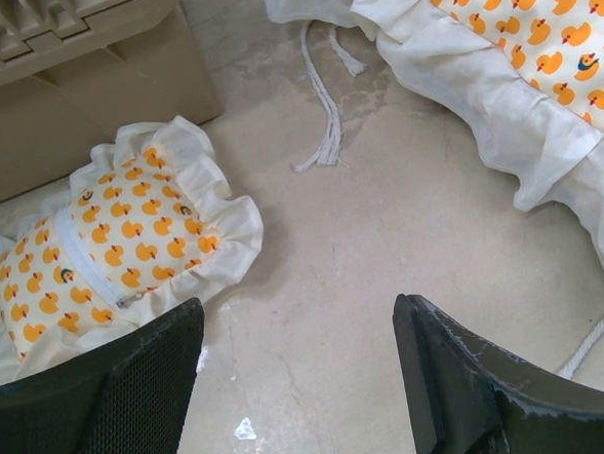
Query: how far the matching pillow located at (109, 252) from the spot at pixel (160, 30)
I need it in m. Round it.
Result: roughly 0.17 metres
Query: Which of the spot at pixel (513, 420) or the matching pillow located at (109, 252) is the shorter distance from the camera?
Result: the spot at pixel (513, 420)
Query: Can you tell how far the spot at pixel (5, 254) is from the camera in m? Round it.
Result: roughly 0.39 metres
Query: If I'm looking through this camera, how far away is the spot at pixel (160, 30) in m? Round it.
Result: roughly 0.33 metres
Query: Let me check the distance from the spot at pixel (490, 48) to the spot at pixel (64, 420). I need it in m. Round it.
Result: roughly 0.34 metres
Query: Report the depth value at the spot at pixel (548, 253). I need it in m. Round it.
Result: roughly 0.36 metres
